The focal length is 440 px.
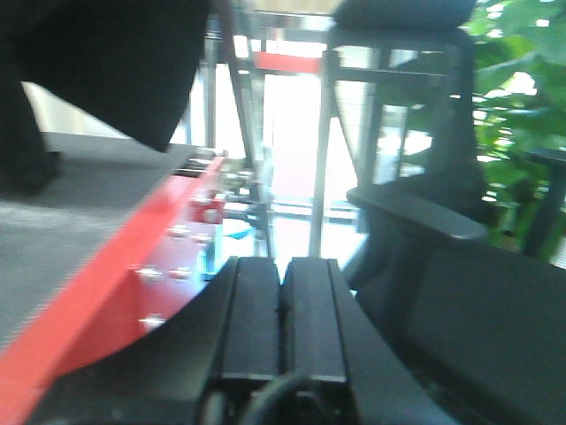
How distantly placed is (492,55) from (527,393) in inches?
33.83

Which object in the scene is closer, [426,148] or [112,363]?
[112,363]

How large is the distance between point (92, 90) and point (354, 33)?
623 mm

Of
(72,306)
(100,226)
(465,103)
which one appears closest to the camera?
(72,306)

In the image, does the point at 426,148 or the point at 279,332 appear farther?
the point at 426,148

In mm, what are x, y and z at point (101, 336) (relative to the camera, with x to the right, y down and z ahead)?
(-123, 103, 311)

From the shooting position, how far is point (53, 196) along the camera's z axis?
1.458 ft

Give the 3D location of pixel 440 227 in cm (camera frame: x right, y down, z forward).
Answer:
(22.2, 4.8, 58.6)

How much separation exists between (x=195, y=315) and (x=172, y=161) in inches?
19.87

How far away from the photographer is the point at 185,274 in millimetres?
538

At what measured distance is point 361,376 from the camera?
0.069 m

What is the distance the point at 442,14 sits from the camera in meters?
0.913

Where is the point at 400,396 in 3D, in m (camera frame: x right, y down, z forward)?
(0.018, 0.030, 0.065)

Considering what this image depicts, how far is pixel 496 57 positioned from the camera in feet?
3.734

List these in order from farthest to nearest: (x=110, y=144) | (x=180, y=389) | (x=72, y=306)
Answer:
(x=110, y=144) → (x=72, y=306) → (x=180, y=389)

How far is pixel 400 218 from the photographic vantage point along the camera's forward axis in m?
0.633

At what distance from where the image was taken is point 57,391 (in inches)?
2.43

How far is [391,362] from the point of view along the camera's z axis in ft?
0.242

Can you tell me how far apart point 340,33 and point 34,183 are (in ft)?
2.255

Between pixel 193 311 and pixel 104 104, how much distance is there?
0.461 metres

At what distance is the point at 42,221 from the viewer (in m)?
0.393

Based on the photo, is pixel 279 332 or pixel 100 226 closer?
pixel 279 332

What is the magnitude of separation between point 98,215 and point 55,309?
14.4 centimetres
